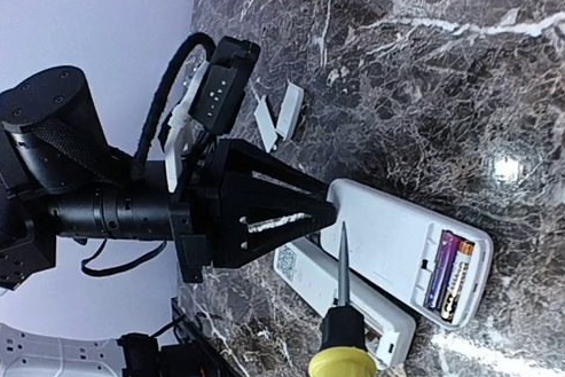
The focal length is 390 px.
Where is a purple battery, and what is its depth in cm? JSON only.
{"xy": [448, 241], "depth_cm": 19.5}
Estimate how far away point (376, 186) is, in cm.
26.1
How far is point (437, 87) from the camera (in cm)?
21.6
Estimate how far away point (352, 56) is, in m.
0.277
